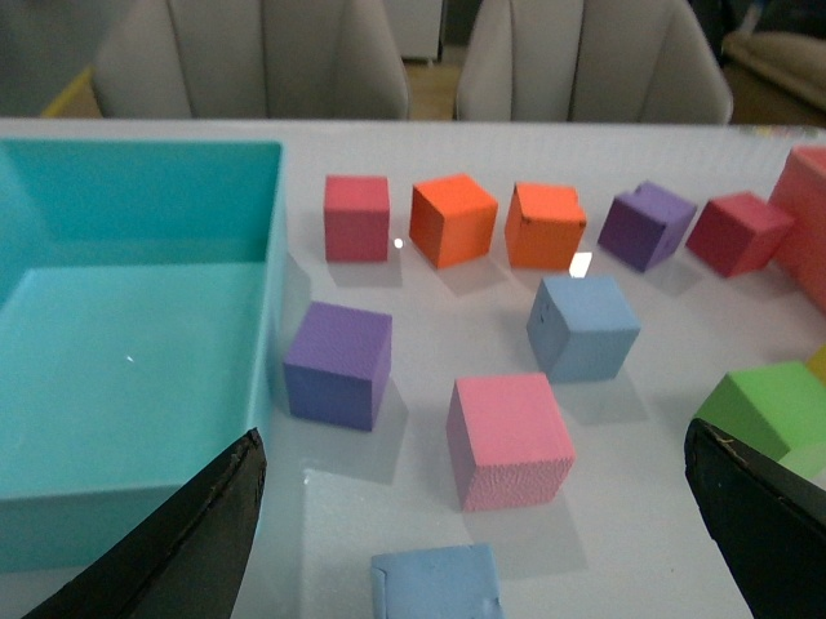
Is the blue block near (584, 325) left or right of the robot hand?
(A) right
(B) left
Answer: A
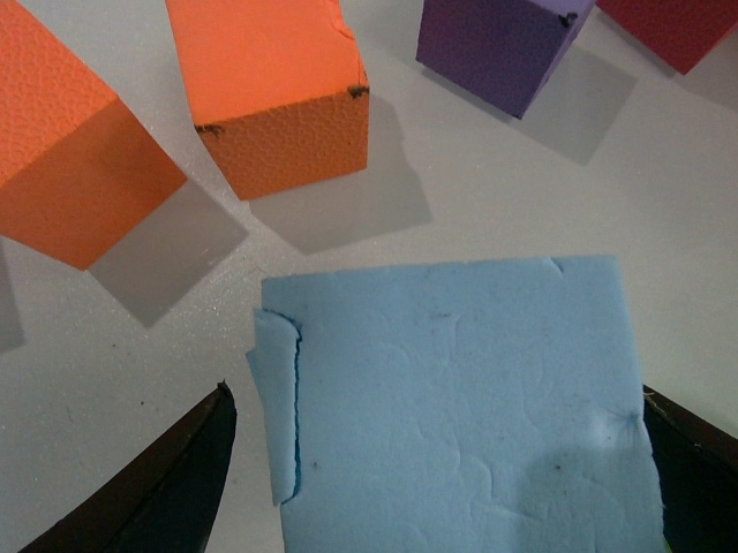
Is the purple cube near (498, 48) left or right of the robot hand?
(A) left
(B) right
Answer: B
